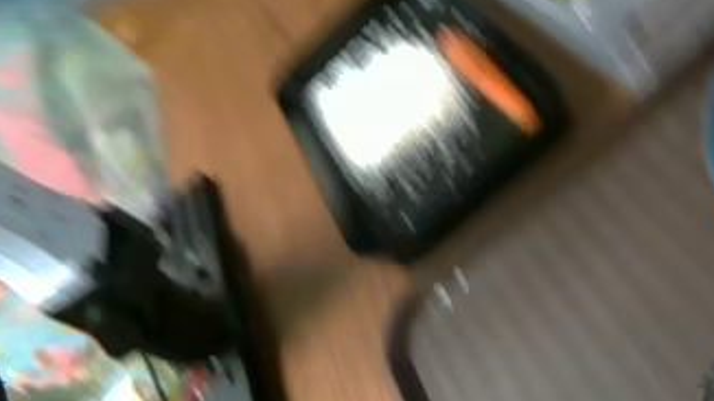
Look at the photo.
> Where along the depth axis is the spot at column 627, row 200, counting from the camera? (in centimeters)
Close to 43.3 centimeters.
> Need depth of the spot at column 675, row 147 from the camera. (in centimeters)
42.8 centimeters or so.
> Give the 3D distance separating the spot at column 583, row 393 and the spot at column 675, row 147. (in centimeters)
Around 15.5 centimeters.
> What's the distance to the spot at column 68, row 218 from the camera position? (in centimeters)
Maybe 48.6 centimeters.
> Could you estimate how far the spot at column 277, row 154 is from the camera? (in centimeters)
I'd say 69.3 centimeters.
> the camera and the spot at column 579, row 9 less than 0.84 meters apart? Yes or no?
yes
